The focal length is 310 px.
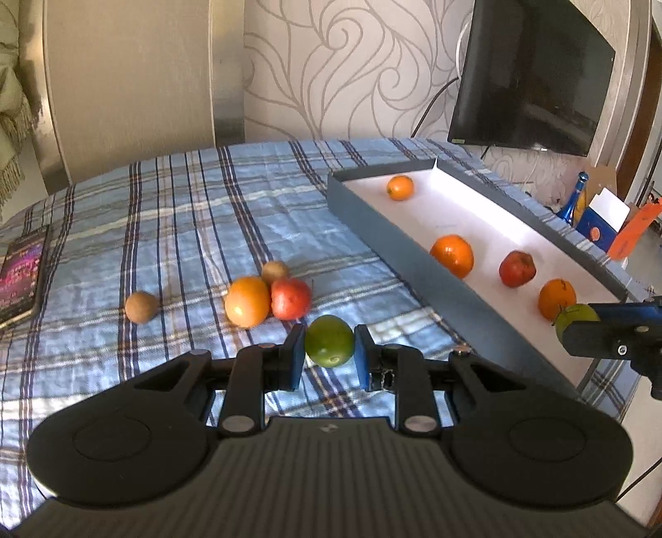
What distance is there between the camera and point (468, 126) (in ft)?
2.06

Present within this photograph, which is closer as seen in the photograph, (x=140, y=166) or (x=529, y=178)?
(x=140, y=166)

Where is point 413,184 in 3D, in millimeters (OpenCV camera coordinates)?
(100, -91, 355)

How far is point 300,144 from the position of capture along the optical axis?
1.448 feet

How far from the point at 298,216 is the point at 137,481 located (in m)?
0.30

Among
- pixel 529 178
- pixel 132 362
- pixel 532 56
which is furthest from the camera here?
pixel 529 178

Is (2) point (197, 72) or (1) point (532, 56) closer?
(2) point (197, 72)

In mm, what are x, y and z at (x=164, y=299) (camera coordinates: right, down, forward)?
(-134, 32, 222)

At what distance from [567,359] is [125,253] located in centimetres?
41.3

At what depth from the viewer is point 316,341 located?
0.14 meters

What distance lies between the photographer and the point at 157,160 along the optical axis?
14.02 inches

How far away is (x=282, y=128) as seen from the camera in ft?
1.85

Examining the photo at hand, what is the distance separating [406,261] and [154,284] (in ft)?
0.69

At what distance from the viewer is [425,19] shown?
0.50 m

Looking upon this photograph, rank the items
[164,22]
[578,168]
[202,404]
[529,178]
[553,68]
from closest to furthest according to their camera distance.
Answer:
[202,404] → [164,22] → [553,68] → [529,178] → [578,168]

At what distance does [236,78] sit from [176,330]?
15.84 inches

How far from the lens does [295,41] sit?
457mm

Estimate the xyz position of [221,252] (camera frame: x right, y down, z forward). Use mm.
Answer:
(-98, -7, 269)

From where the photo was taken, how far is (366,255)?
282 millimetres

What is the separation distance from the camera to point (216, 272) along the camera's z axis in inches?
9.85

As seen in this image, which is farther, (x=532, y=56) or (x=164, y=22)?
(x=532, y=56)

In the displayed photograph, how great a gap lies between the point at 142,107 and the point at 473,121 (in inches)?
27.00

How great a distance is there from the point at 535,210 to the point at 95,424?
0.53 meters
